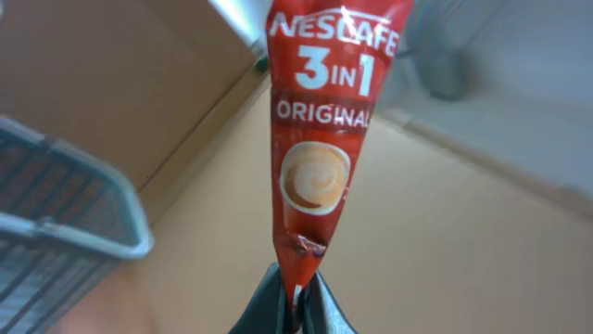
[INFO] sensor-to-point [260, 165] distance: 31.9 inches
[INFO] range to point [507, 17]: 80.2 inches
[INFO] viewer distance to point [150, 27]: 28.9 inches
